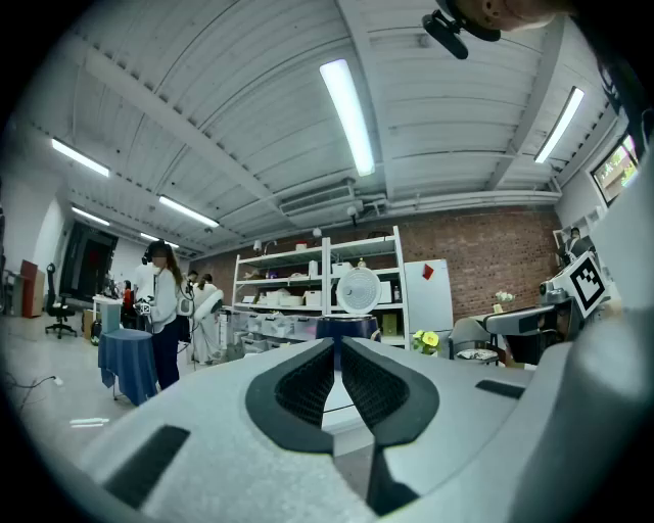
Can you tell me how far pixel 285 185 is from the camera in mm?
2303

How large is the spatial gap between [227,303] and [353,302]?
4.08m

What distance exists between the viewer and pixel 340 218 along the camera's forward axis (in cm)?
273.1

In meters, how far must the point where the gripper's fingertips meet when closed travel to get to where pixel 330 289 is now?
1.96

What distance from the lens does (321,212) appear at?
8.359 feet

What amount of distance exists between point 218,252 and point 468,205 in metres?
6.26

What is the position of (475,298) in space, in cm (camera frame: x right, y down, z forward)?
(218.3, 57.2, 184.7)

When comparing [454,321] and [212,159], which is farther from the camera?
[454,321]

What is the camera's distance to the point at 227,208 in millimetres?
2728

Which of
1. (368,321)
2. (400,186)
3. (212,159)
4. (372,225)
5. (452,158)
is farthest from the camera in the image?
(372,225)

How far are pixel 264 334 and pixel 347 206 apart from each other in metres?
2.30

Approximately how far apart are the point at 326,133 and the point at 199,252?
5.64 metres

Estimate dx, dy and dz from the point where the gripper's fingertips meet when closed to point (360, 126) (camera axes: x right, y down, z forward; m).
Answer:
(0.225, -1.237, 0.975)

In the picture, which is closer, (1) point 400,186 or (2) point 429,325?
(2) point 429,325

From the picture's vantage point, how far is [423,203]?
7.175 feet

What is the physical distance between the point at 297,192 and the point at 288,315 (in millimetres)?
2028

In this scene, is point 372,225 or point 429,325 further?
point 372,225

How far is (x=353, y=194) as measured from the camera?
7.320 ft

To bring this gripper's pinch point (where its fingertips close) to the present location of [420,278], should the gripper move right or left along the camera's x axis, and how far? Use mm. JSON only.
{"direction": "right", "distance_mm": 1031}

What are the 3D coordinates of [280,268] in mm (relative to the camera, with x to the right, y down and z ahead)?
(-1101, 136, 3123)

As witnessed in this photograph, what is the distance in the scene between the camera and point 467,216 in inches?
84.86

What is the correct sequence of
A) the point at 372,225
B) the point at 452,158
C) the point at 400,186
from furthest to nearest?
the point at 372,225
the point at 400,186
the point at 452,158

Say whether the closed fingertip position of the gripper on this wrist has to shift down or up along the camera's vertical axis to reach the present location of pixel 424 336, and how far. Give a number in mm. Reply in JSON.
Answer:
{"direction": "down", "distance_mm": 229}

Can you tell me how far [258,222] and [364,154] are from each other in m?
2.88

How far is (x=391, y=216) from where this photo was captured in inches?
100.16

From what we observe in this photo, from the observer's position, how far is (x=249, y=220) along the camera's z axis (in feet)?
10.62

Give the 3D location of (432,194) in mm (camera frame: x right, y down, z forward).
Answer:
(1827, -1238, 2437)
